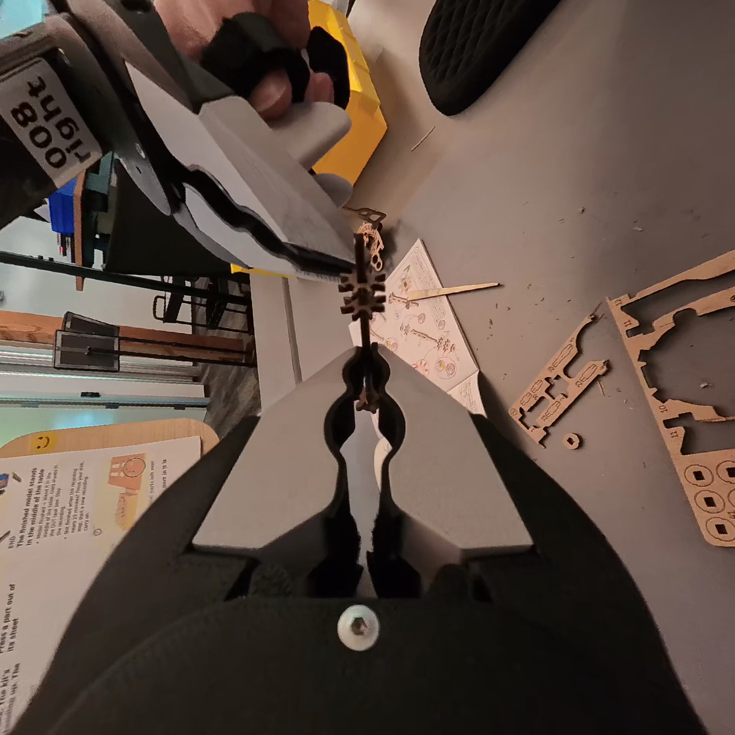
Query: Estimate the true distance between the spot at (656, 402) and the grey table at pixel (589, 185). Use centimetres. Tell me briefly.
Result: About 14.2 centimeters apart.
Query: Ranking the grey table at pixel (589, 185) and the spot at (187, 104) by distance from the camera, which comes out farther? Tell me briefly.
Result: I think the grey table at pixel (589, 185).
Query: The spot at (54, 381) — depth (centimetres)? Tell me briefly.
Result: Its depth is about 350.6 centimeters.
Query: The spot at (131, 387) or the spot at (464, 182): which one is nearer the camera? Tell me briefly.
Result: The spot at (464, 182) is the nearer one.
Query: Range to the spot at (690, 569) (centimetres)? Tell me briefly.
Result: Looks like 16.8 centimeters.
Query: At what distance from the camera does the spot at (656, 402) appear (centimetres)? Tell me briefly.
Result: Somewhere near 18.4 centimeters.
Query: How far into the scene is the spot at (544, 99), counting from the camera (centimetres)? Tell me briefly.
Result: I'd say 26.4 centimeters.
